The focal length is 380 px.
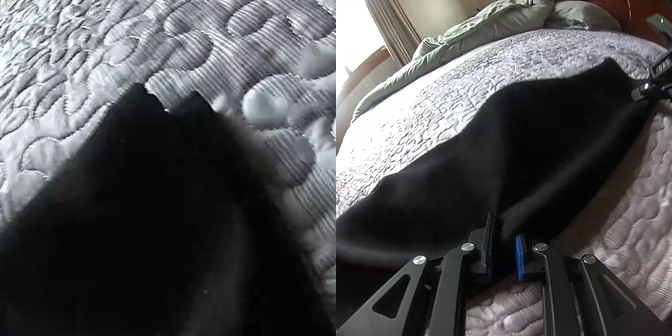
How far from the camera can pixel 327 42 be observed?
0.127 m

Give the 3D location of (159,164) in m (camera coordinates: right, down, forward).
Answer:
(-0.003, -0.001, 0.132)

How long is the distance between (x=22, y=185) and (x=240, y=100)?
119 mm

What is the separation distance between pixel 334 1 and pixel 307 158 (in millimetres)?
69

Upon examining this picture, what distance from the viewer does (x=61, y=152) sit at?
0.180 m

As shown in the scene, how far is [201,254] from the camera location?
0.118m

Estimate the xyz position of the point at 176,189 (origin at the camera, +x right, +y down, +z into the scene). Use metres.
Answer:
(0.003, 0.008, 0.129)

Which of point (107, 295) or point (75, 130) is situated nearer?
point (107, 295)

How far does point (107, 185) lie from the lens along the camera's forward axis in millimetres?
136

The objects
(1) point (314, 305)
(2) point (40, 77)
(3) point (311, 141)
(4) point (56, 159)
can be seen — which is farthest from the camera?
(2) point (40, 77)

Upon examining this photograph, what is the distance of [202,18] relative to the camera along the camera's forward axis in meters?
0.165

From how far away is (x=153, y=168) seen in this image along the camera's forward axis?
13.2 cm

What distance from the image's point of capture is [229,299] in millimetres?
107

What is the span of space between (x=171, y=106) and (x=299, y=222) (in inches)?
2.77

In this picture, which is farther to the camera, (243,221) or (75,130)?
(75,130)

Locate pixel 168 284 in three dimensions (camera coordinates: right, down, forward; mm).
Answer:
(0, 38, 119)

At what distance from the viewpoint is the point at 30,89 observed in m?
0.235

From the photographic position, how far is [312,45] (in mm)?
130

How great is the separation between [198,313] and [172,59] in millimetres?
109

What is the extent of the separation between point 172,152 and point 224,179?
0.069 feet

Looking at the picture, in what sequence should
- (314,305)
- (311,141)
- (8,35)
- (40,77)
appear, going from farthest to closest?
(8,35) → (40,77) → (311,141) → (314,305)

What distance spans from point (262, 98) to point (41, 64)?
170 millimetres

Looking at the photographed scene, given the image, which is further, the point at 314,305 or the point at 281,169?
the point at 281,169
